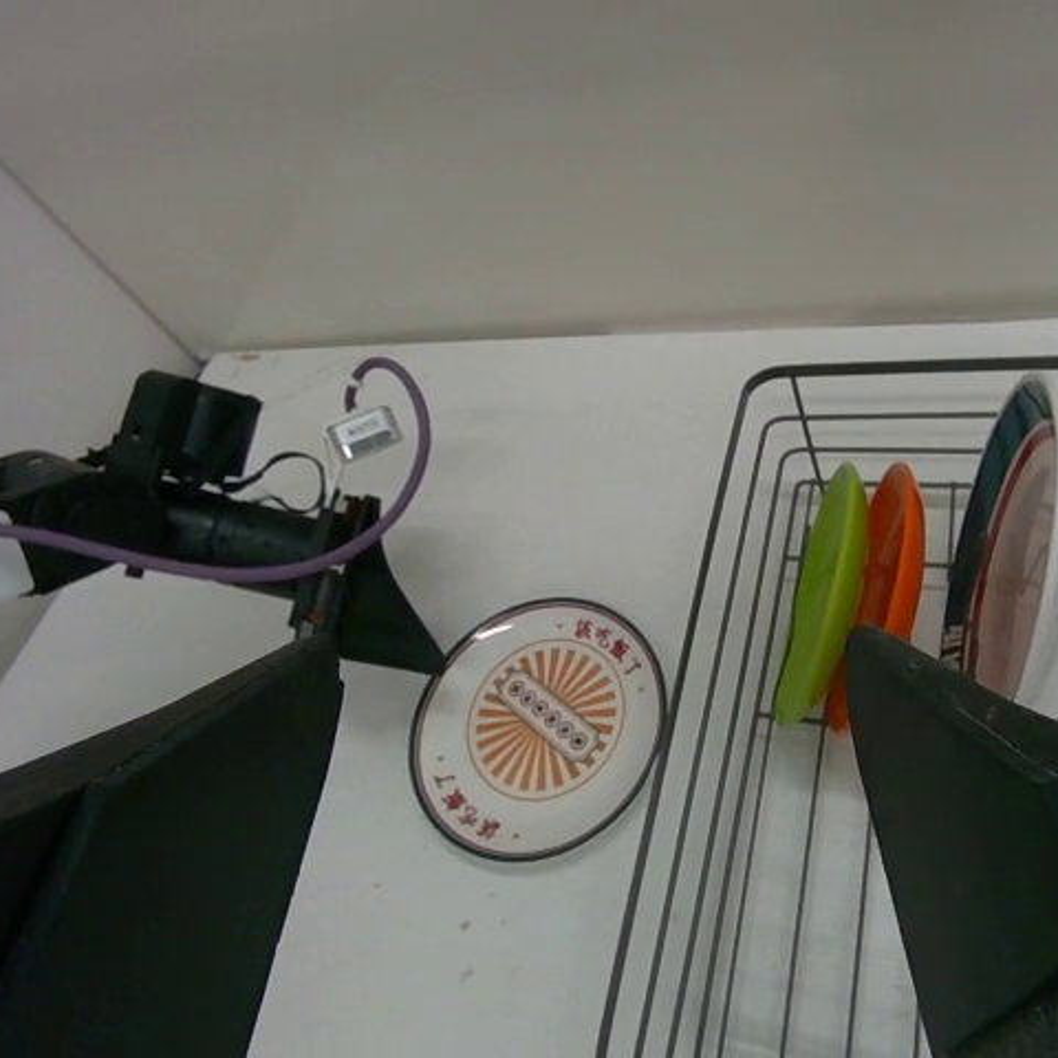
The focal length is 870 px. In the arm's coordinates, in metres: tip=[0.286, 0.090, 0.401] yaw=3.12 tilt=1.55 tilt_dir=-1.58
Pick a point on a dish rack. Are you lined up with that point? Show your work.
Dish rack: at (761, 942)
Going straight down, the gripper lands at: (845, 1022)
Gap right in the picture ≈ -0.038 m
Gap up in the picture ≈ 0.040 m
Picture right, in the arm's axes = (cos(yaw), sin(yaw)) = (cos(3.12), sin(3.12)) = (-1.000, 0.022)
Picture up, in the arm's axes = (-sin(yaw), cos(yaw)) = (-0.022, -1.000)
Move = gap right × picture right + gap up × picture up = -0.038 × (-1.000, 0.022) + 0.040 × (-0.022, -1.000) = (0.037, -0.041) m
Goal = tip + move = (0.286, 0.090) + (0.037, -0.041) = (0.323, 0.049) m
Distance to move = √(0.037² + (-0.041)²) = 0.055 m
Lined up (within 0.02 m)? 0.055 ≥ 0.02, so no
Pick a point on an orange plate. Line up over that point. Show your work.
Orange plate: at (893, 578)
Going straight down, the gripper lands at: (845, 1022)
Gap right in the picture ≈ 0.064 m
Gap up in the picture ≈ 0.155 m
Picture right, in the arm's axes = (cos(yaw), sin(yaw)) = (cos(3.12), sin(3.12)) = (-1.000, 0.022)
Picture up, in the arm's axes = (-sin(yaw), cos(yaw)) = (-0.022, -1.000)
Move = gap right × picture right + gap up × picture up = 0.064 × (-1.000, 0.022) + 0.155 × (-0.022, -1.000) = (-0.067, -0.154) m
Goal = tip + move = (0.286, 0.090) + (-0.067, -0.154) = (0.219, -0.064) m
Distance to move = √((-0.067)² + (-0.154)²) = 0.168 m
Already lined up (within 0.02 m)? 0.168 ≥ 0.02, so no
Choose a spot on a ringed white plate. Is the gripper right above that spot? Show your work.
Ringed white plate: at (541, 717)
Going straight down, the gripper lands at: (845, 1022)
Gap right in the picture ≈ -0.166 m
Gap up in the picture ≈ 0.184 m
Picture right, in the arm's axes = (cos(yaw), sin(yaw)) = (cos(3.12), sin(3.12)) = (-1.000, 0.022)
Picture up, in the arm's axes = (-sin(yaw), cos(yaw)) = (-0.022, -1.000)
Move = gap right × picture right + gap up × picture up = -0.166 × (-1.000, 0.022) + 0.184 × (-0.022, -1.000) = (0.162, -0.188) m
Goal = tip + move = (0.286, 0.090) + (0.162, -0.188) = (0.448, -0.098) m
Distance to move = √(0.162² + (-0.188)²) = 0.248 m
Lined up (within 0.02 m)? 0.248 ≥ 0.02, so no
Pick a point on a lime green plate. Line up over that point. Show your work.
Lime green plate: at (834, 560)
Going straight down, the gripper lands at: (845, 1022)
Gap right in the picture ≈ 0.038 m
Gap up in the picture ≈ 0.175 m
Picture right, in the arm's axes = (cos(yaw), sin(yaw)) = (cos(3.12), sin(3.12)) = (-1.000, 0.022)
Picture up, in the arm's axes = (-sin(yaw), cos(yaw)) = (-0.022, -1.000)
Move = gap right × picture right + gap up × picture up = 0.038 × (-1.000, 0.022) + 0.175 × (-0.022, -1.000) = (-0.042, -0.174) m
Goal = tip + move = (0.286, 0.090) + (-0.042, -0.174) = (0.244, -0.084) m
Distance to move = √((-0.042)² + (-0.174)²) = 0.179 m
Already lined up (within 0.02 m)? 0.179 ≥ 0.02, so no
